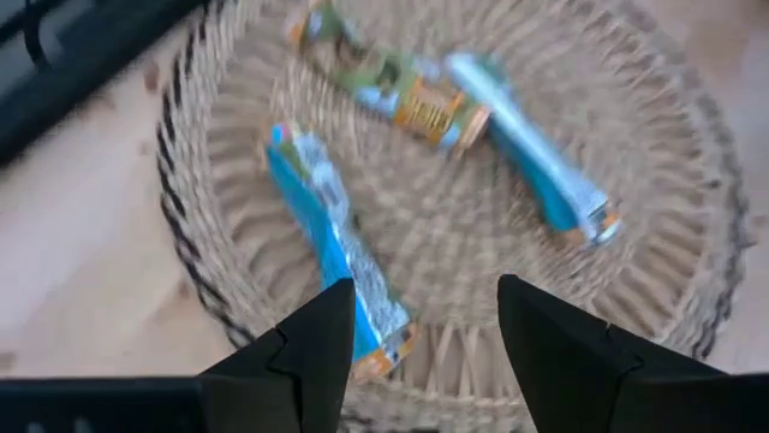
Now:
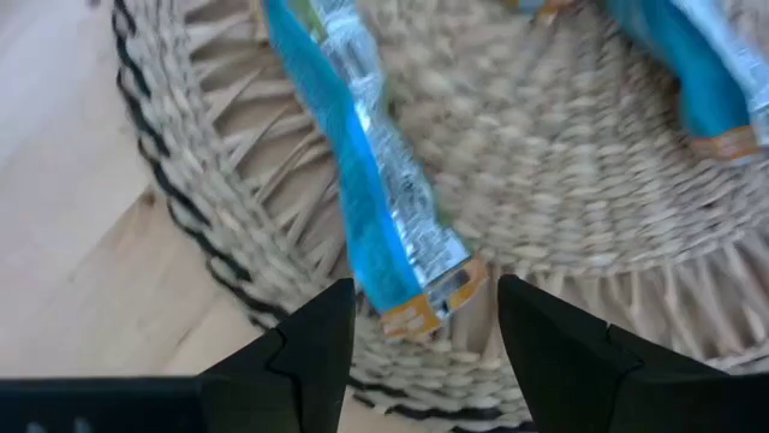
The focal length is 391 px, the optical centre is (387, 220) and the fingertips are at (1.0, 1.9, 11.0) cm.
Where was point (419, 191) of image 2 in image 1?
[376, 277]
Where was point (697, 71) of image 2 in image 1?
[549, 191]
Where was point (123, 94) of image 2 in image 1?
[165, 215]
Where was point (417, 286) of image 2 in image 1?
[376, 342]
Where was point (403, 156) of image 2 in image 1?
[363, 254]
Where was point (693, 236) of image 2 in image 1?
[565, 296]
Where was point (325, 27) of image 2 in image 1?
[309, 173]
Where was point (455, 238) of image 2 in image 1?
[401, 308]
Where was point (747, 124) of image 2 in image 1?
[577, 226]
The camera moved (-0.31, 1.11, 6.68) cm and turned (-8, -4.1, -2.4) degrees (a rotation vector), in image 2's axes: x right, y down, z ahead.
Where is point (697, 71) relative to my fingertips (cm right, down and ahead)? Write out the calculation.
In image 1: (549, 191)
Lens distortion: small
With the camera's turn undone = (549, 191) rotated by (8, 4.1, 2.4) degrees = (589, 141)
Shift in x = 589 - 697 = -108 px
Pixels from centre = 589 - 387 = 202 px
Depth = (focal length * move right - pixels from centre * move ahead) / shift = (391 * (-0.31) - 202 * 6.68) / (-108) = (-121.21 - 1349.36) / (-108) = -1470.57 / (-108) = 13.6 cm
Right of the camera ≈ 10.9 cm
Down from the camera ≈ -5.3 cm
From the fingertips = (right, down, depth) - fingertips = (10.9, -5.3, 13.6) - (1.0, 1.9, 11.0) = (9.9, -7.2, 2.6) cm
Between the fingers? no
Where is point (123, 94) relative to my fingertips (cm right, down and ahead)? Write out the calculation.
In image 1: (165, 215)
Lens distortion: small
With the camera's turn undone = (165, 215) rotated by (8, 4.1, 2.4) degrees = (200, 153)
Shift in x = 200 - 123 = 77 px
Pixels from centre = 200 - 387 = -187 px
Depth = (focal length * move right - pixels from centre * move ahead) / shift = (391 * (-0.31) - (-187) * 6.68) / 77 = (-121.21 - (-1249.16)) / 77 = 1127.95 / 77 = 14.6 cm
Right of the camera ≈ -10.0 cm
Down from the camera ≈ -4.8 cm
From the fingertips = (right, down, depth) - fingertips = (-10.0, -4.8, 14.6) - (1.0, 1.9, 11.0) = (-11.0, -6.7, 3.6) cm
Between the fingers? no
